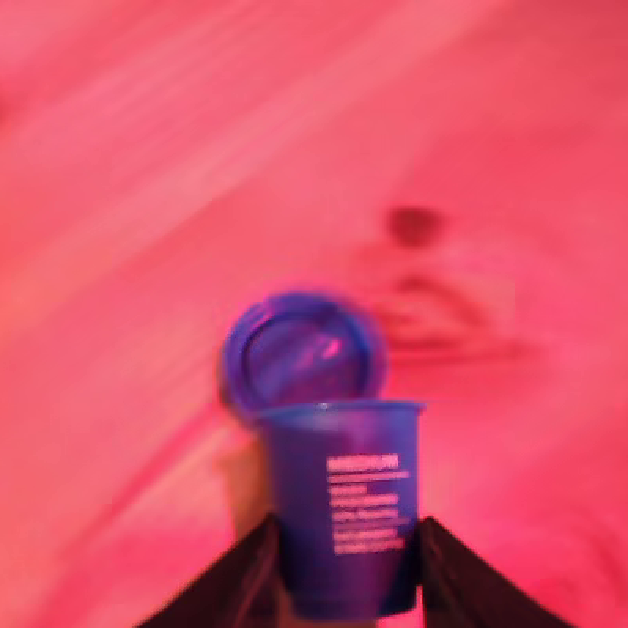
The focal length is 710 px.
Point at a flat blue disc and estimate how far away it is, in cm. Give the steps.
Position in the image: (301, 351)
Edges: (220, 367), (381, 335)
Apparent size = sqrt((381 - 220)^2 + (367 - 335)^2) = 164 px
True size ≈ 4.0 cm
Depth = focal length * true size / apparent size = 710 * 4.0 / 164 = 17.3 cm
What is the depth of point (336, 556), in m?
0.115
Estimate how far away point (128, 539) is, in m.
0.150
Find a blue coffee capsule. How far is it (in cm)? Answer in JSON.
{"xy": [340, 504], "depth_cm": 11.5}
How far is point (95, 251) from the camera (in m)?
0.170
